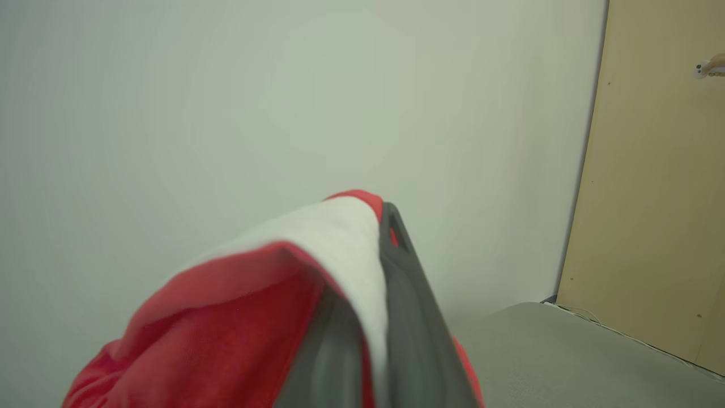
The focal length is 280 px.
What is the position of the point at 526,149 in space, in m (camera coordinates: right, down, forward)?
(0.459, -0.213, 0.793)

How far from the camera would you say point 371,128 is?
0.60 meters

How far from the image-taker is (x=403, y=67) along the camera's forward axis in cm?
59.1

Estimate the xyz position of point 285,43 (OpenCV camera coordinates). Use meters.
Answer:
(-0.140, -0.321, 0.494)

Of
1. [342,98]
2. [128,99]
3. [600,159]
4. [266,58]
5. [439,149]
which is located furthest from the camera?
[600,159]

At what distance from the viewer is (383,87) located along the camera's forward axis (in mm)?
587

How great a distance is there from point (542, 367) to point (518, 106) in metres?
0.63

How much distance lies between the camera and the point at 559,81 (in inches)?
30.66

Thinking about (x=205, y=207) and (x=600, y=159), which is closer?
(x=205, y=207)

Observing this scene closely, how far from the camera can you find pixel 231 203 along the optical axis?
53.1 cm

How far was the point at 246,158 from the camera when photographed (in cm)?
52.2

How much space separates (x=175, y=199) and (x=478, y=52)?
71.6 cm

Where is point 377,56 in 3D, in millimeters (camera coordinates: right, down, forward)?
(26, -338, 565)

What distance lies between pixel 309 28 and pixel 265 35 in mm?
81

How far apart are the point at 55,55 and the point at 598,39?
48.94 inches

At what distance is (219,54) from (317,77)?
0.17 m

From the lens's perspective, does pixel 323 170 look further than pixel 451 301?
No

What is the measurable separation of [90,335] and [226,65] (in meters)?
0.53

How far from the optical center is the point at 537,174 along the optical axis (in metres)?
0.84

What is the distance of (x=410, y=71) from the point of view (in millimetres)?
599

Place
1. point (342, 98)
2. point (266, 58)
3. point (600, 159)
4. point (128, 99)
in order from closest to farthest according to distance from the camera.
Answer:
point (128, 99) → point (266, 58) → point (342, 98) → point (600, 159)

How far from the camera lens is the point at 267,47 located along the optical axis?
1.587 ft

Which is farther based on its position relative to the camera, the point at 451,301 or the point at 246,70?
the point at 451,301
